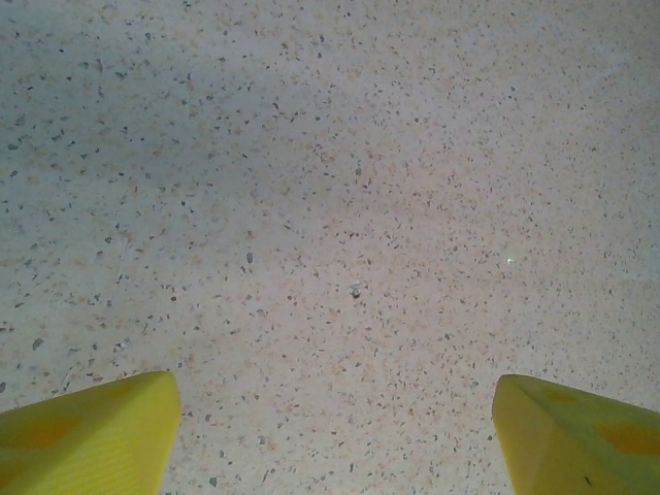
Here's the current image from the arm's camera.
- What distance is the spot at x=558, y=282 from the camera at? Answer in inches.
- That's 12.3 inches.
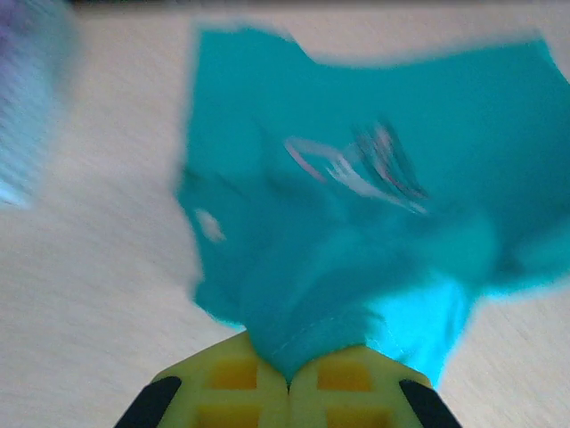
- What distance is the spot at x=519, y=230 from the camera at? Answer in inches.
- That's 15.4 inches.
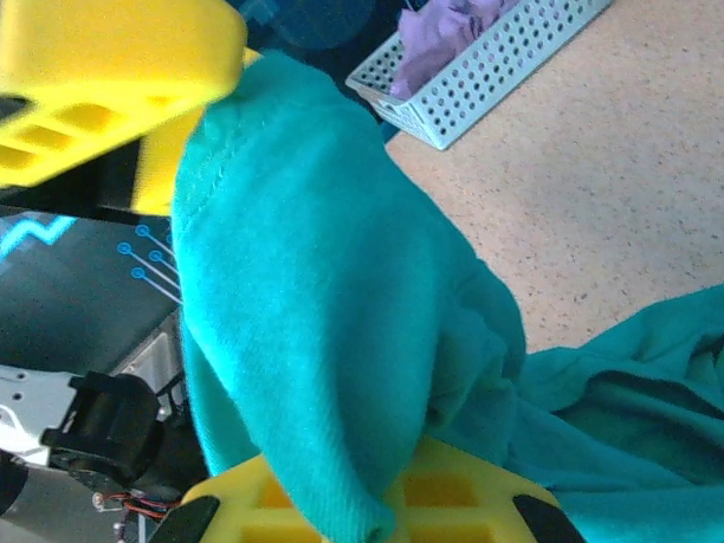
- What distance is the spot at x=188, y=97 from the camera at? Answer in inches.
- That's 3.1 inches.
